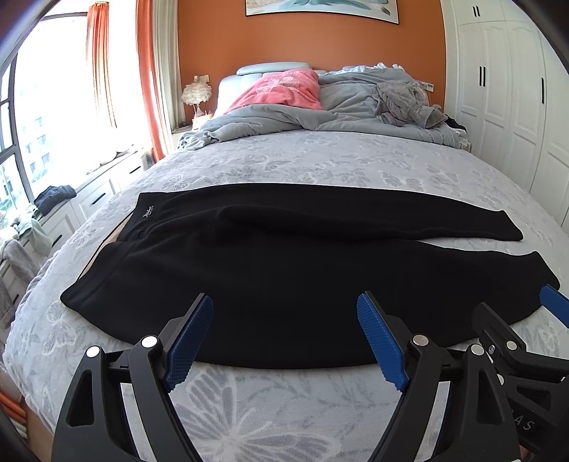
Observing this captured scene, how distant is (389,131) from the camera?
1009 millimetres

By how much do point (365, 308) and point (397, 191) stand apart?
0.40m

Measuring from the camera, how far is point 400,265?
25.9 cm

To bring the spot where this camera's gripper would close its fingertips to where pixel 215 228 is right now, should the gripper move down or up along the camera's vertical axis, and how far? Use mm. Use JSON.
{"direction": "up", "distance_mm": 49}

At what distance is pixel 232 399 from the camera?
0.15m

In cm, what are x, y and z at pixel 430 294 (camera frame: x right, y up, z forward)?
(17.5, -6.8, 21.9)

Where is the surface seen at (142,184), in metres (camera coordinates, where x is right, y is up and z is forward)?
(-0.445, 0.168, 0.564)

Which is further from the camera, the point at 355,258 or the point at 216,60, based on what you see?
the point at 216,60

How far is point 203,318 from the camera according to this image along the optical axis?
4.03 inches

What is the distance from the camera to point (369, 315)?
0.10 meters

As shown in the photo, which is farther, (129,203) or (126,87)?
(126,87)

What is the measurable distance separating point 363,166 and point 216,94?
1838 millimetres

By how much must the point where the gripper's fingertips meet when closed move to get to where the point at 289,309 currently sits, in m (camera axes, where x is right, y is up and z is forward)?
(0.004, -0.038, 0.091)

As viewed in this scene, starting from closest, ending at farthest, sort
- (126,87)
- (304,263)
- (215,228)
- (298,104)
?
(304,263)
(215,228)
(298,104)
(126,87)

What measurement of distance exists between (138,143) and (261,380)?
1.97 m

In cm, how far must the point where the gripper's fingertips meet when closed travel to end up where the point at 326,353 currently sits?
9.5

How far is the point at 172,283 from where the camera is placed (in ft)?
0.80

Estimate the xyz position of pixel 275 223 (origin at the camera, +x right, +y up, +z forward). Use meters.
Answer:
(-0.016, 0.023, 0.317)

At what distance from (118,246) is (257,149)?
0.59 metres

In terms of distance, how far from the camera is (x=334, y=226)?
1.023 ft

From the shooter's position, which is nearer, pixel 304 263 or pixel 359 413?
pixel 359 413

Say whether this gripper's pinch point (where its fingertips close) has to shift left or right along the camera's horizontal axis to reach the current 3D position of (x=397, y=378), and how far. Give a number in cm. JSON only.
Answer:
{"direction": "right", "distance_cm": 4.1}

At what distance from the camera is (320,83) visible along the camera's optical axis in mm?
1295

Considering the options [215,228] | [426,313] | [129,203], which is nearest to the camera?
[426,313]

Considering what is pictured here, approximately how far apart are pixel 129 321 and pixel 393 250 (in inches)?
13.85

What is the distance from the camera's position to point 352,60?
4.630ft

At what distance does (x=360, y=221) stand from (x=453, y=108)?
96.56 inches
